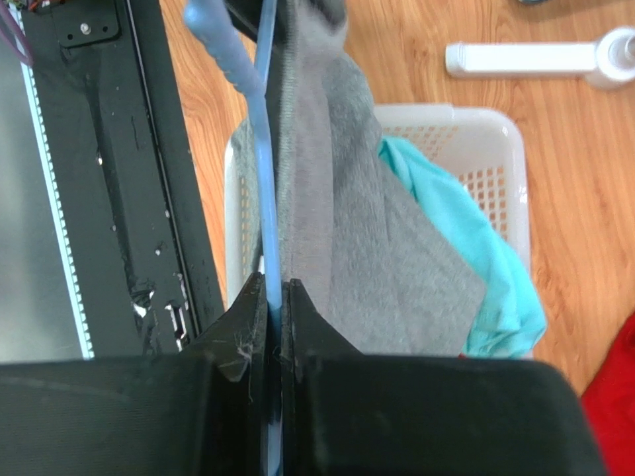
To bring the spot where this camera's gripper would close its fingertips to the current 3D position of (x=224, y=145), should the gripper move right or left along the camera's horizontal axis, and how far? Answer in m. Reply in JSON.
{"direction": "left", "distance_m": 0.091}

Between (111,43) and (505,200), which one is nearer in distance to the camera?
(505,200)

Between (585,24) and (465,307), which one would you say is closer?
(465,307)

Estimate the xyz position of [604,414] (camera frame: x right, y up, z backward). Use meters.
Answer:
(0.312, -0.193, -0.491)

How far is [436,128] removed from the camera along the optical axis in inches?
15.53

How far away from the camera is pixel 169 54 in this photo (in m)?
0.469

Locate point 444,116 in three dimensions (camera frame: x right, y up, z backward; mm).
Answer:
(111, 107, -384)

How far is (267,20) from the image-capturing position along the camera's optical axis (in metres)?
0.115

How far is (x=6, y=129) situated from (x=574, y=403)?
571 millimetres

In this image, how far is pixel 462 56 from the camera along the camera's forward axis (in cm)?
46.7

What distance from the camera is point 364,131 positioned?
29.4cm

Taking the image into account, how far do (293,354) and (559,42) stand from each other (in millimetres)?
558

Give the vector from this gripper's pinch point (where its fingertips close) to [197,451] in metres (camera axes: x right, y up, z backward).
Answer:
(0.005, 0.000, 0.117)

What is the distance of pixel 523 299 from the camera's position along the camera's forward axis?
14.66 inches

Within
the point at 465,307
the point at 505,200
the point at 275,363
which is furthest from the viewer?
the point at 505,200

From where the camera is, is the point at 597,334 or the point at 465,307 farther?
the point at 597,334

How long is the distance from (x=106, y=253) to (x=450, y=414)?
0.493 m

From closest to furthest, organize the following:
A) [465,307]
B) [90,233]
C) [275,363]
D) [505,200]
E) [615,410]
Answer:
[275,363]
[465,307]
[505,200]
[90,233]
[615,410]

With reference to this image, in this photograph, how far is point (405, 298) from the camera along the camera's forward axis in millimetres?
369

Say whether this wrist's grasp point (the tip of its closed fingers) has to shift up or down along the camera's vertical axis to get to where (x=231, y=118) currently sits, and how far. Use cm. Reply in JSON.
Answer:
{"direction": "up", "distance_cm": 15.1}

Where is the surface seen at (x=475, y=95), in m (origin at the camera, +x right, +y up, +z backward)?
(0.176, 0.161, -0.494)

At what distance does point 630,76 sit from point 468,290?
318 mm

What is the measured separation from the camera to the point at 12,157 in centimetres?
44.9

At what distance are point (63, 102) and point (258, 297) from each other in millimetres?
464

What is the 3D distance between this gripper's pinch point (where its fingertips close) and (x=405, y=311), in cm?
24.2

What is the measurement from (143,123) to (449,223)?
1.123 feet

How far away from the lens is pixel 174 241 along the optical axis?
472 millimetres
